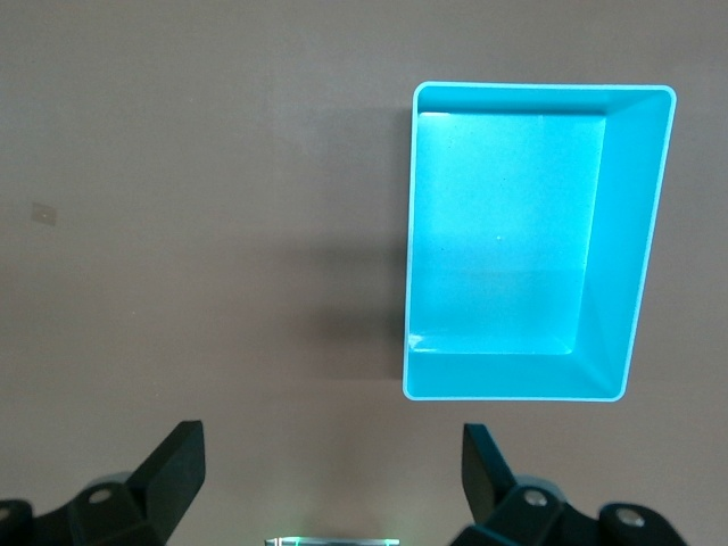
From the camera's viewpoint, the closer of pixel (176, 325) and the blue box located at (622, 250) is the blue box located at (622, 250).
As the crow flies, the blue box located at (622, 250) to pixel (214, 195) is 46.3 cm.
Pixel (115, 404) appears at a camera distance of 58.9 cm.
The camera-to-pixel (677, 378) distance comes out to 57.8 cm.
